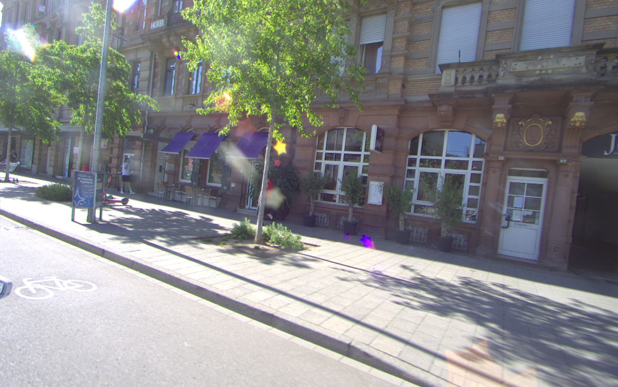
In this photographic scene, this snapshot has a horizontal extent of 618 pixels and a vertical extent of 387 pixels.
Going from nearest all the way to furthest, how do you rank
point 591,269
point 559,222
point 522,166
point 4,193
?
point 559,222, point 522,166, point 591,269, point 4,193

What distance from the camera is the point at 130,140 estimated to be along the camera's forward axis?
691 inches

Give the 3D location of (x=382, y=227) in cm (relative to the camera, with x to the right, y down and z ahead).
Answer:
(248, 83, 1090)

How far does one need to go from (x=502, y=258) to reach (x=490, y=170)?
2.49 m

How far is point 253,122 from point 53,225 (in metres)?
8.47

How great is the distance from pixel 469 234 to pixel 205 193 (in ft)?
40.2

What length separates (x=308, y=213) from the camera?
12.5 m

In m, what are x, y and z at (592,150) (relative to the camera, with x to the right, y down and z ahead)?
(7.45, -1.33, 8.39)

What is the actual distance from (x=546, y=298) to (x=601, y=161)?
5.47m

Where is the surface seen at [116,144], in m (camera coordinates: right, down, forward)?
(-12.15, -3.48, 19.92)

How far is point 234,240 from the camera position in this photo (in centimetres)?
813

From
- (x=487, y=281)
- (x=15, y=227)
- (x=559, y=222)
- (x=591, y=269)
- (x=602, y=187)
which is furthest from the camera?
(x=602, y=187)

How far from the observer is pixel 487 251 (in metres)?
9.26

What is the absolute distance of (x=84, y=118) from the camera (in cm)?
1292

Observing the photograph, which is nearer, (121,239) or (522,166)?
(121,239)

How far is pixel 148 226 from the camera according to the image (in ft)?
28.2

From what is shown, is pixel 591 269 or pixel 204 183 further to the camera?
pixel 204 183

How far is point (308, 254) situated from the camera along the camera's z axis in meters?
7.27

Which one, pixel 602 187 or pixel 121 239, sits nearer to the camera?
pixel 121 239

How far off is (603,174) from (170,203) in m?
17.4

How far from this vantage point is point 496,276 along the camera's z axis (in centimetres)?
714

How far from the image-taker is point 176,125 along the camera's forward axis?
1721 cm

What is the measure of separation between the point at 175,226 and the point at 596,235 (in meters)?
19.3
